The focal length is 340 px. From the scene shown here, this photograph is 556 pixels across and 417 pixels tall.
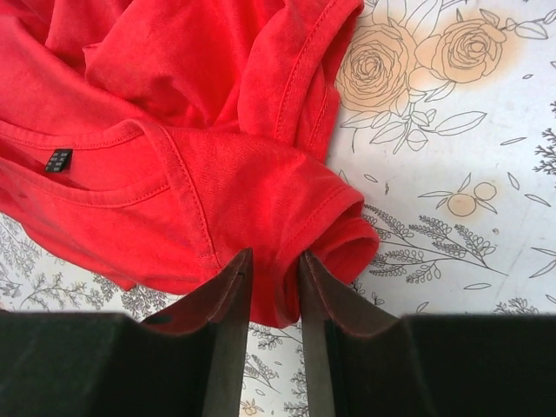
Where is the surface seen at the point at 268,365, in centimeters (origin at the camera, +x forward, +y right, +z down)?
(21.2, -0.6, 9.5)

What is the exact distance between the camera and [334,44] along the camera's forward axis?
0.162 metres

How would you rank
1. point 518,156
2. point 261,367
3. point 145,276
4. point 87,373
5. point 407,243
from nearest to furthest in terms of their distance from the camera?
point 87,373 → point 518,156 → point 407,243 → point 145,276 → point 261,367

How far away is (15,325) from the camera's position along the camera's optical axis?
3.4 centimetres

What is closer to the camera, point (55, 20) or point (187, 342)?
point (187, 342)

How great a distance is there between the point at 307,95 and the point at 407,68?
0.048m

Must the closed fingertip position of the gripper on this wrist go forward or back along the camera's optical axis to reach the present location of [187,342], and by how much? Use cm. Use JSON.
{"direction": "back", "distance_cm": 10.3}

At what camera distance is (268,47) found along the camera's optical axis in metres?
0.147

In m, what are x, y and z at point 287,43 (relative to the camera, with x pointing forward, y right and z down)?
(0.147, 0.004, -0.073)

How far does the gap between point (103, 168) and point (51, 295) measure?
0.188m

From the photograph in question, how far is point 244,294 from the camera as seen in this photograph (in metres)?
0.113

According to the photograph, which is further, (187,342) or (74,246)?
(74,246)

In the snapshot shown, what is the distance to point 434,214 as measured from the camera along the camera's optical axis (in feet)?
0.524

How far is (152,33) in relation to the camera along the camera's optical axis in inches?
6.31

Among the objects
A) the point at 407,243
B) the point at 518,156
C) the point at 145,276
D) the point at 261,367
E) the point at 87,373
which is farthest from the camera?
the point at 261,367

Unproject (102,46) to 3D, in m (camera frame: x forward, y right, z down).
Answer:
(0.168, -0.087, -0.082)

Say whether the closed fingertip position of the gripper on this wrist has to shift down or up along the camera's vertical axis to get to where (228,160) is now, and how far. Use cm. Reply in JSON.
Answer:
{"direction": "up", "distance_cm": 4.2}

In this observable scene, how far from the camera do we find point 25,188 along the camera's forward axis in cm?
21.2

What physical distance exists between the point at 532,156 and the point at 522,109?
2.0 centimetres

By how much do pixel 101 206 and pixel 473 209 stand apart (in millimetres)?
190

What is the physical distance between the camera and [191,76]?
16.9 cm

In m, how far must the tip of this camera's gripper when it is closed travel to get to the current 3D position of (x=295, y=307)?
0.028

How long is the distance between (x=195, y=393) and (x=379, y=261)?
131 millimetres

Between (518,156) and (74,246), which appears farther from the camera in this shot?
(74,246)

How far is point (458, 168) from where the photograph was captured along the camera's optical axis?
15.3cm

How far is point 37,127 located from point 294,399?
231 mm

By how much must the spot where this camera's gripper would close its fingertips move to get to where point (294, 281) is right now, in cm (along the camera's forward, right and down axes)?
(0.3, 0.9, 1.2)
